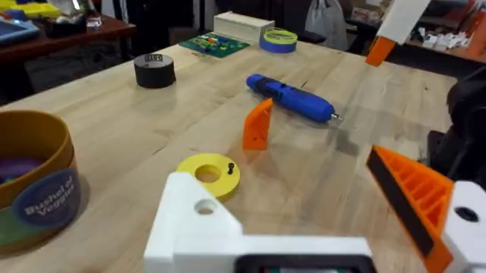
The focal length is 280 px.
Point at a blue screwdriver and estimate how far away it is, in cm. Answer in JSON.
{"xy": [301, 101], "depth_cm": 53.8}
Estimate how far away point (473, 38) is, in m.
1.396
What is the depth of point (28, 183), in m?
0.249
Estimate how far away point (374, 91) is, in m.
0.683
